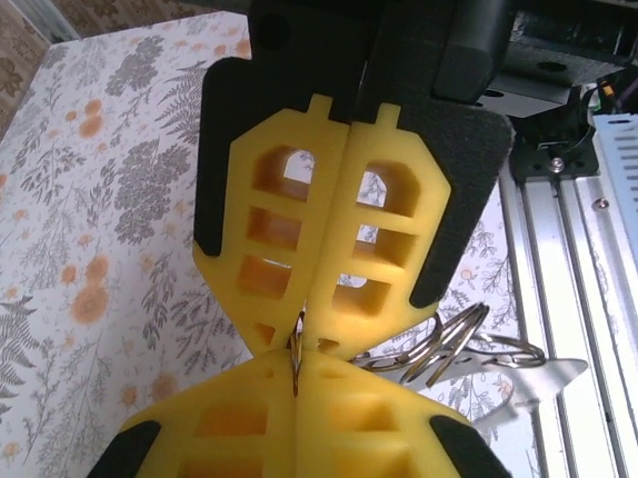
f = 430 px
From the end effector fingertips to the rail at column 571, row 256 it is 0.37 m.
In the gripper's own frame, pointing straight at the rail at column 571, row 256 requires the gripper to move down.
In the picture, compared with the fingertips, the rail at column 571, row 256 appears higher.
